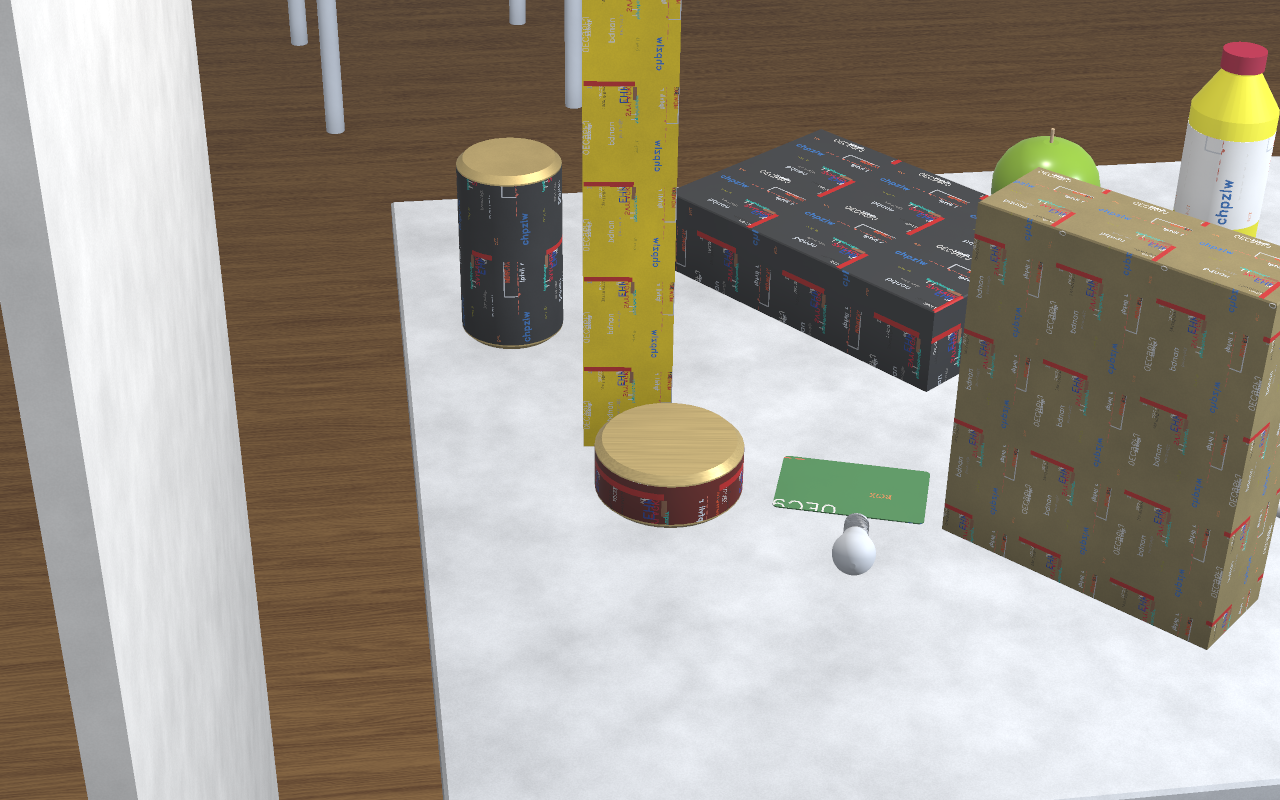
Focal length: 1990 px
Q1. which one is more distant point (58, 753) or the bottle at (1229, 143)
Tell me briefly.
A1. It's point (58, 753).

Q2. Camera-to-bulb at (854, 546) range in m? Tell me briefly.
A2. It's roughly 1.06 m from the lens.

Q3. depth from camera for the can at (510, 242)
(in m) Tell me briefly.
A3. Estimated at 1.23 m.

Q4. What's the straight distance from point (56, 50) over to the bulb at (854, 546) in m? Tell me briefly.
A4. Somewhere around 0.51 m.

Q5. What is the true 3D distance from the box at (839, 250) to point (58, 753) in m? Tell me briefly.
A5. Estimated: 0.97 m.

